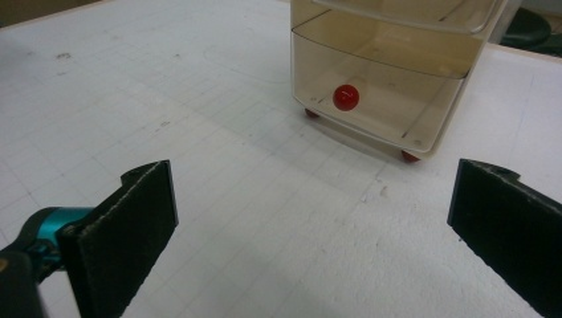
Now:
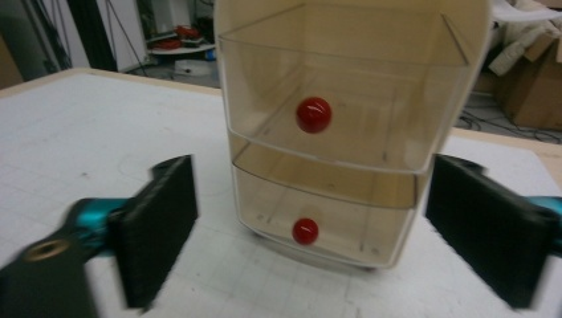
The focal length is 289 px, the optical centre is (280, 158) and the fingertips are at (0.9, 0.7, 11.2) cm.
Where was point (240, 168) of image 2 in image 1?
[298, 34]
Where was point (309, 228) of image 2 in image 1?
[350, 94]
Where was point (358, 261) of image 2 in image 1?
[396, 143]
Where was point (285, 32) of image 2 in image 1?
out of view
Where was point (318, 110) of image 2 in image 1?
out of view
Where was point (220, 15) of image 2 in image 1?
out of view
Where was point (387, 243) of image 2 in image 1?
[431, 135]
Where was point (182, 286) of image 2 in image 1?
[235, 140]
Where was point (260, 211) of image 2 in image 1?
[314, 95]
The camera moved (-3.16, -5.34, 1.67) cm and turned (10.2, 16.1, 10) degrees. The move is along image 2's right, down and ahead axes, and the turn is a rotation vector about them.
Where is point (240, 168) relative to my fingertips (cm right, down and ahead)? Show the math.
In image 1: (298, 34)
Lens distortion: small
Without the rotation = (298, 34) rotated by (-10.2, -16.1, -10) degrees = (200, 94)
Disparity in y = 94 - 168 = -74 px
Pixels from centre = 94 - 158 = -64 px
Depth = (focal length · move down - pixels from centre · move ahead) / disparity = (289 · (-5.34) - (-64) · 1.67) / (-74) = (-1543.26 - (-106.88)) / (-74) = -1436.38 / (-74) = 19.4 cm
Right of the camera = (x - centre x) · depth / focal length = (240 - 280) · 19.4 / 289 = -2.7 cm
Down from the camera = (y - centre y) · depth / focal length = (168 - 158) · 19.4 / 289 = 0.7 cm
From the fingertips = (right, down, depth) - fingertips = (-2.7, 0.7, 19.4) - (0.9, 0.7, 11.2) = (-3.6, 0.0, 8.2) cm
Between the fingers? no
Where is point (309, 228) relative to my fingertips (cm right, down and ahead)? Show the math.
In image 1: (350, 94)
Lens distortion: small
Without the rotation = (350, 94) rotated by (-10.2, -16.1, -10) degrees = (260, 144)
Disparity in y = 144 - 228 = -84 px
Pixels from centre = 144 - 158 = -14 px
Depth = (focal length · move down - pixels from centre · move ahead) / disparity = (289 · (-5.34) - (-14) · 1.67) / (-84) = (-1543.26 - (-23.38)) / (-84) = -1519.88 / (-84) = 18.1 cm
Right of the camera = (x - centre x) · depth / focal length = (309 - 280) · 18.1 / 289 = 1.8 cm
Down from the camera = (y - centre y) · depth / focal length = (228 - 158) · 18.1 / 289 = 4.4 cm
From the fingertips = (right, down, depth) - fingertips = (1.8, 4.4, 18.1) - (0.9, 0.7, 11.2) = (0.9, 3.7, 6.9) cm
Between the fingers? no
